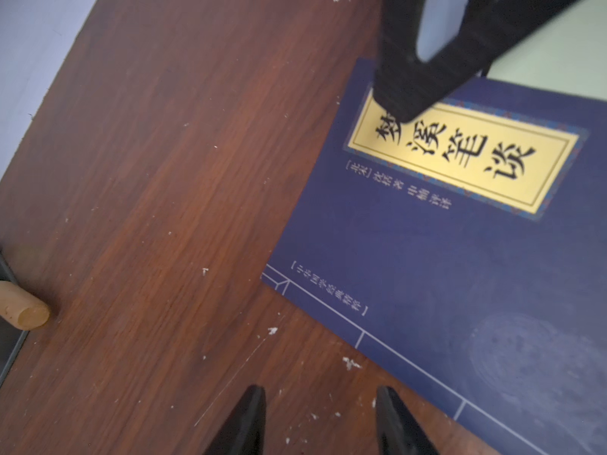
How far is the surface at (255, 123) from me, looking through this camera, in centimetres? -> 18.8 centimetres or so.
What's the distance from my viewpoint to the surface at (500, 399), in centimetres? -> Looks like 9.9 centimetres.
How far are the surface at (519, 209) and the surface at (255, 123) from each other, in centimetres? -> Roughly 16.5 centimetres in a straight line.
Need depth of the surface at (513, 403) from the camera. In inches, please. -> I'd estimate 3.8 inches.
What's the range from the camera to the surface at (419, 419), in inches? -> It's 4.4 inches away.
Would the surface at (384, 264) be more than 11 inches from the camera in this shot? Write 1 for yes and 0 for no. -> 0
